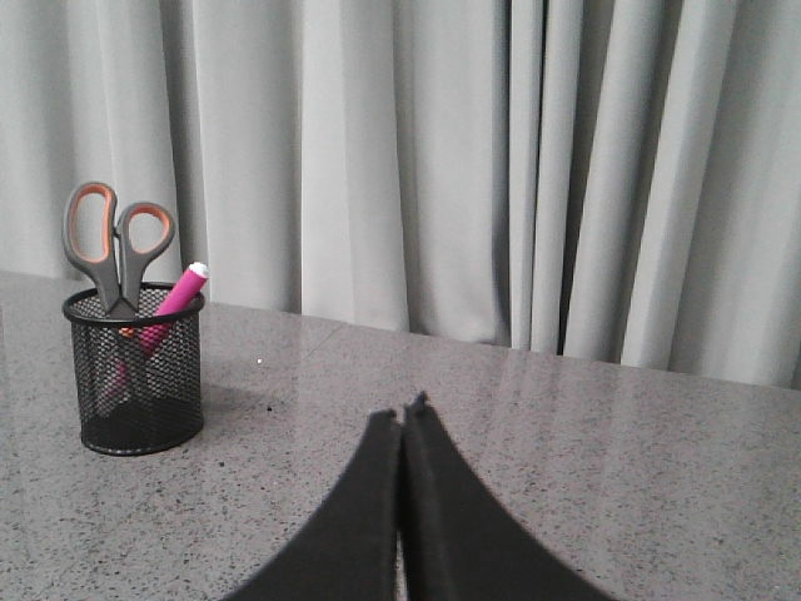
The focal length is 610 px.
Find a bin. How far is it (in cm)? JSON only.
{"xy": [135, 368], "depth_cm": 41.3}
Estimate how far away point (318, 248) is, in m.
0.696
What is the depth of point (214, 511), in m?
0.365
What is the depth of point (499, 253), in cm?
67.8
